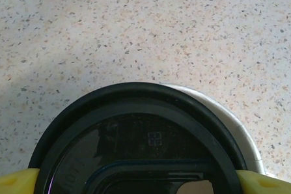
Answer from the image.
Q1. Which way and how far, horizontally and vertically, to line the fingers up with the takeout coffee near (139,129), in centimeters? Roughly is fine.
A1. 0 cm to the right, then 2 cm up

